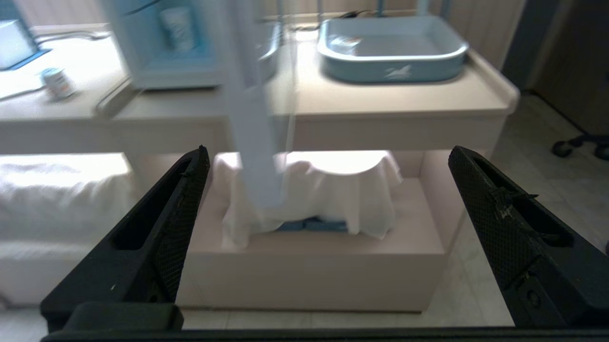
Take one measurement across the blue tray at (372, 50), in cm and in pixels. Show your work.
Real span: about 33.5 cm
Endpoints: (319, 52), (468, 47)
Apparent span = sqrt((468 - 319)^2 + (52 - 47)^2) = 149 px
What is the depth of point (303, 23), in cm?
105.3
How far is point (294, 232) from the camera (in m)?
1.001
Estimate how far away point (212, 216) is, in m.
1.064
